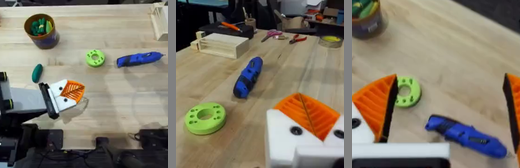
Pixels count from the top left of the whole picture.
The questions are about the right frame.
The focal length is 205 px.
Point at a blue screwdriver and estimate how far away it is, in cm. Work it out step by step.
Pixel: (467, 134)
Endpoints: (427, 120), (507, 151)
Size in the image = sqrt((507 - 427)^2 + (151 - 120)^2) = 86 px
Real size ≈ 20.1 cm
Depth = focal length * real size / size in the image = 205 * 20.1 / 86 = 47.9 cm
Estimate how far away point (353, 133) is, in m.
0.120
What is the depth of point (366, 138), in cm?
11.6
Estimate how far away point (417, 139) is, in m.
0.516
